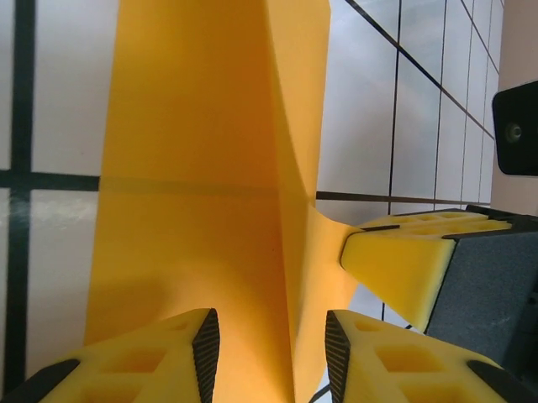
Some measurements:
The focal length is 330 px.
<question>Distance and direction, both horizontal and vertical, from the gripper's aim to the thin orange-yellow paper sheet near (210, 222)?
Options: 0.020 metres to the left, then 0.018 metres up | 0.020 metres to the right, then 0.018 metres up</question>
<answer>0.020 metres to the left, then 0.018 metres up</answer>
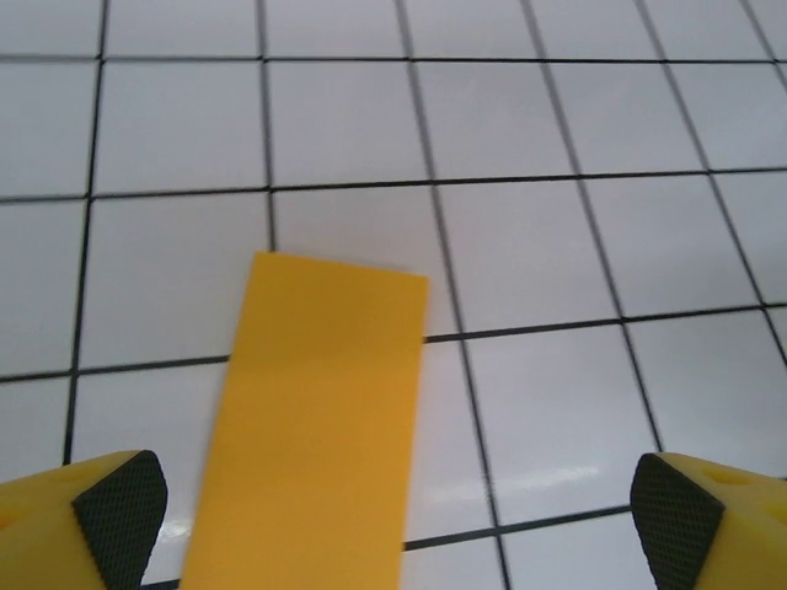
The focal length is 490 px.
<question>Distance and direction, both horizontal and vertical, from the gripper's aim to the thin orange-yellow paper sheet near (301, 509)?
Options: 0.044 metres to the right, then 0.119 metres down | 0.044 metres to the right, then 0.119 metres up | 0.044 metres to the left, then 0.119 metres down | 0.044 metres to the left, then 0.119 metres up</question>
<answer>0.044 metres to the left, then 0.119 metres down</answer>
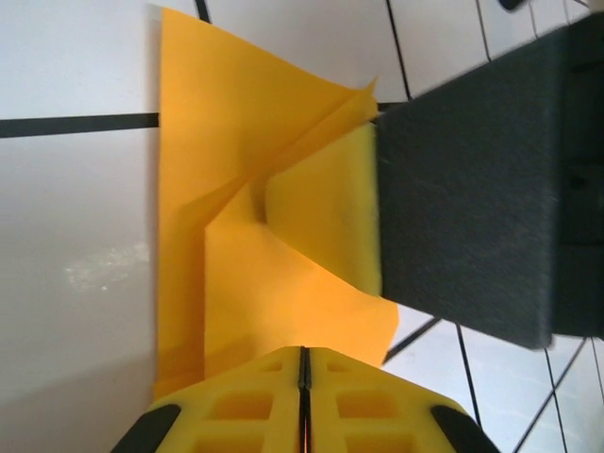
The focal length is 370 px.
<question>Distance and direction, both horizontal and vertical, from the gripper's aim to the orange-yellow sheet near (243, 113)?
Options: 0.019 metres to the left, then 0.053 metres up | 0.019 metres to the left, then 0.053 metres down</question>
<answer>0.019 metres to the left, then 0.053 metres up</answer>
